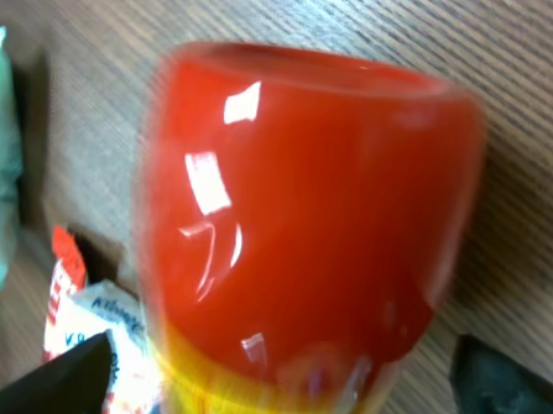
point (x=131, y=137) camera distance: 158 mm
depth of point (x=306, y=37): 116 mm
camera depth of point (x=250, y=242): 79 mm
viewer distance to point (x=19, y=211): 206 mm
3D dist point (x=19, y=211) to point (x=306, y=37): 174 mm
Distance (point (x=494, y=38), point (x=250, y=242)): 75 mm
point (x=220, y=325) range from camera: 78 mm
